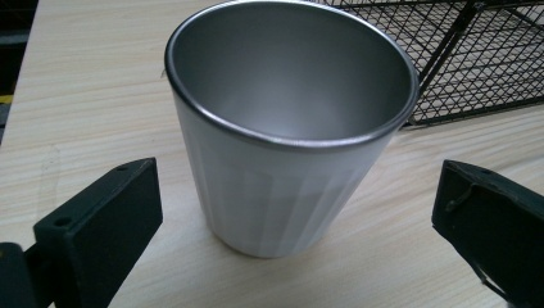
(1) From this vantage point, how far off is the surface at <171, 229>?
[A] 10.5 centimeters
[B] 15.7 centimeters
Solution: [B] 15.7 centimeters
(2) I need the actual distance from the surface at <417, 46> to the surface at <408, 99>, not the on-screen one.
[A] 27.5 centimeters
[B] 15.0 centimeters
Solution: [A] 27.5 centimeters
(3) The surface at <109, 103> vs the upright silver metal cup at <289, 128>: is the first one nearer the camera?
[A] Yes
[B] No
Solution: [B] No
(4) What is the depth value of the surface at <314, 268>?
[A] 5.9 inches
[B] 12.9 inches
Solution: [A] 5.9 inches
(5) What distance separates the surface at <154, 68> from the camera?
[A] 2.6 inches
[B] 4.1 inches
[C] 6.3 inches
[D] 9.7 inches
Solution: [D] 9.7 inches
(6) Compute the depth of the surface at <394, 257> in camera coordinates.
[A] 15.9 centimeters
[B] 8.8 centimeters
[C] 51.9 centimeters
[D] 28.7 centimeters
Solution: [A] 15.9 centimeters
